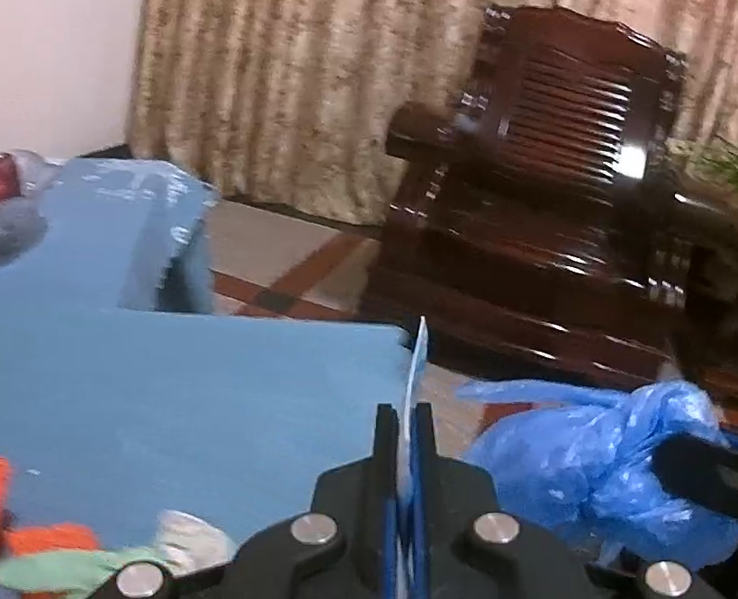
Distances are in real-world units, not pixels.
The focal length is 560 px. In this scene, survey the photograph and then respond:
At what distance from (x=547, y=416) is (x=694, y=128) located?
194.1cm

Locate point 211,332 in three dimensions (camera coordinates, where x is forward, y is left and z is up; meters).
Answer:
(0.492, 0.143, -0.030)

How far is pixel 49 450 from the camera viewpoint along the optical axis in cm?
34.2

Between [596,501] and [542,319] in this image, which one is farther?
[542,319]

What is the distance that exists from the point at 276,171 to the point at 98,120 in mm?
866

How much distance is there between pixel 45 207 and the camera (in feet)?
2.397

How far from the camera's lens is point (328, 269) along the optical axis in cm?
185.6

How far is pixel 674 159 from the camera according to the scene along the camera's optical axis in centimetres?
157.3

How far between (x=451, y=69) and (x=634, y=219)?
87.0 cm

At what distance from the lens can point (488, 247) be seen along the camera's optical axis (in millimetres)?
1271

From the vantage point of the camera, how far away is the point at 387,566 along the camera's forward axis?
75 mm

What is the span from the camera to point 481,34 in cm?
163.1

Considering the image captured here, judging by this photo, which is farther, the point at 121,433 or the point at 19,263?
the point at 19,263

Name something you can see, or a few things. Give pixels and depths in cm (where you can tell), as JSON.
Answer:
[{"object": "blue tablecloth", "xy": [83, 391], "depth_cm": 40.2}, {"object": "blue squeeze tube", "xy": [418, 364]}]

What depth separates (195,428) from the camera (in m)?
0.396

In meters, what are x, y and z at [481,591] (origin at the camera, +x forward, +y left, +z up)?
(0.069, -0.015, -0.041)

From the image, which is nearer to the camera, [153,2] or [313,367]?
[313,367]

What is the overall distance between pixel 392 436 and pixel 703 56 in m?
2.062
